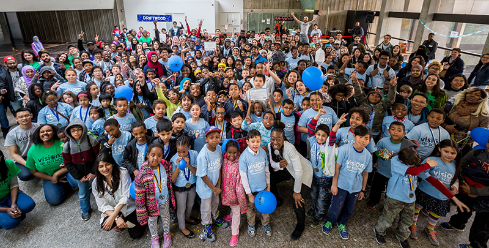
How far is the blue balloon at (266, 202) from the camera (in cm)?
262.9
